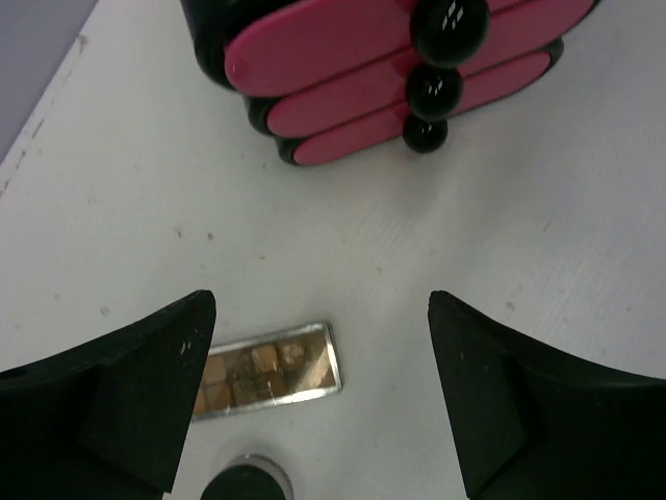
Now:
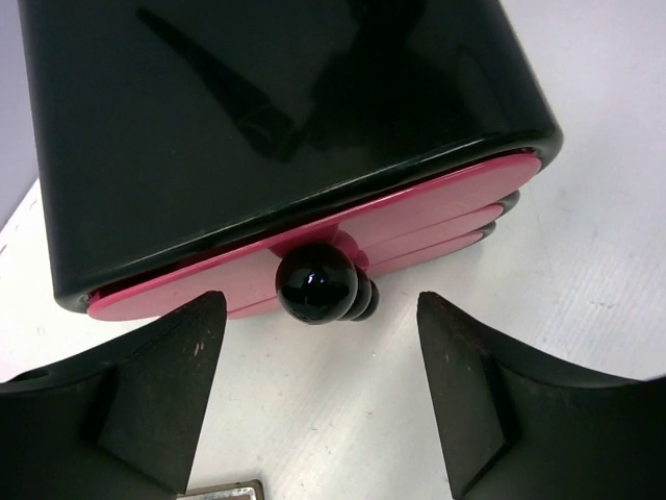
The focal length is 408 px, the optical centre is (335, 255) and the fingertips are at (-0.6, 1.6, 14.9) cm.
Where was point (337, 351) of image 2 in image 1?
[399, 197]
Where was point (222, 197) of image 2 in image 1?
out of view
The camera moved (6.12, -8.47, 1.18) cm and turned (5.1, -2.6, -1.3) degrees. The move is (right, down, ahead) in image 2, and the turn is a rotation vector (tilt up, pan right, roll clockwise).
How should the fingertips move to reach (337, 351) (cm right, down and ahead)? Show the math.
Same point in image 1: (399, 197)
Lens distortion: small
Without the rotation = (399, 197) rotated by (-5.1, 2.6, 1.3) degrees = (418, 235)
Disparity in y = 235 − 351 = -116 px
Pixels from centre = 235 − 255 = -20 px
Depth = (focal length × move down − pixels from centre × move ahead) / disparity = (408 × (-8.47) − (-20) × 1.18) / (-116) = (-3455.76 − (-23.6)) / (-116) = -3432.16 / (-116) = 29.6 cm
Right of the camera = (x − centre x) × depth / focal length = (337 − 335) × 29.6 / 408 = 0.1 cm
Down from the camera = (y − centre y) × depth / focal length = (351 − 255) × 29.6 / 408 = 7.0 cm
From the fingertips = (right, down, depth) − fingertips = (0.1, 7.0, 29.6) − (-0.6, 1.6, 14.9) = (0.7, 5.4, 14.7) cm
If I closed now, would that point be between the fingertips? no
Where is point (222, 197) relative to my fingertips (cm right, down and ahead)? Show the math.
Same point in image 1: out of view, so can't triangulate
Estimated depth ≈ 13.0 cm
Right of the camera = (x − centre x) × depth / focal length = (222 − 335) × 13.0 / 408 = -3.6 cm
Down from the camera = (y − centre y) × depth / focal length = (197 − 255) × 13.0 / 408 = -1.8 cm
From the fingertips = (right, down, depth) − fingertips = (-3.6, -1.8, 13.0) − (-0.6, 1.6, 14.9) = (-3.0, -3.4, -1.9) cm
If I closed now, would that point be between the fingertips? no
